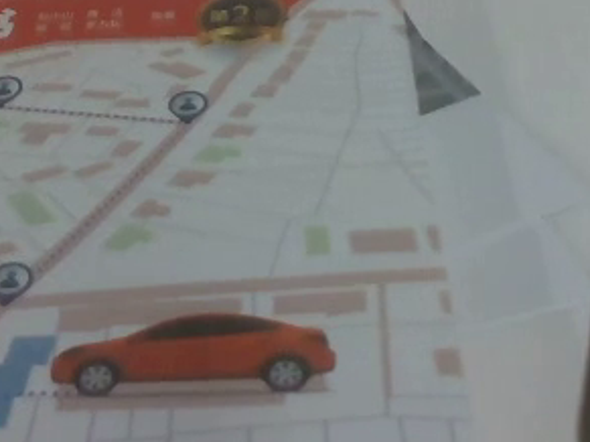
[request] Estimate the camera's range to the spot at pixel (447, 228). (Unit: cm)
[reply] 31.3
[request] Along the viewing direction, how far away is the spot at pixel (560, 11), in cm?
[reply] 38.0
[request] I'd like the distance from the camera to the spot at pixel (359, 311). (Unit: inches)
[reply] 10.6
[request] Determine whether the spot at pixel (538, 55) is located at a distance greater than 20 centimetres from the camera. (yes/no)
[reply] yes
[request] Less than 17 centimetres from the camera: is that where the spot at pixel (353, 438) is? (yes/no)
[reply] no
